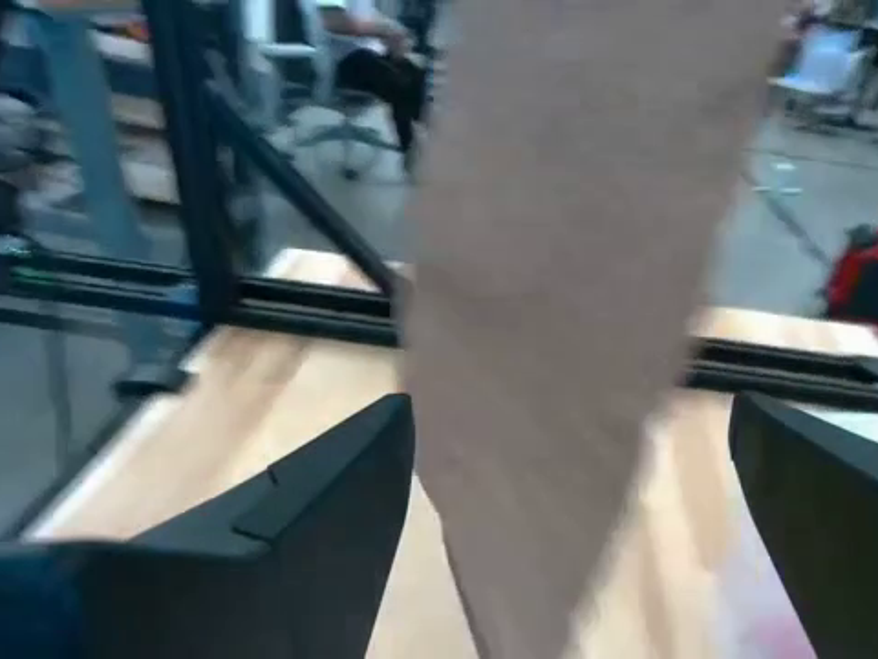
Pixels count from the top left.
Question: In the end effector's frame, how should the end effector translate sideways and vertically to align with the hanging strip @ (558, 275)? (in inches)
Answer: 0.1 to the left and 1.0 up

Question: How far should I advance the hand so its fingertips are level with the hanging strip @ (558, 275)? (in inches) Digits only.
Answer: 0.5

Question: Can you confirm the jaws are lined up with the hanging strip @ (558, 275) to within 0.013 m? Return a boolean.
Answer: false

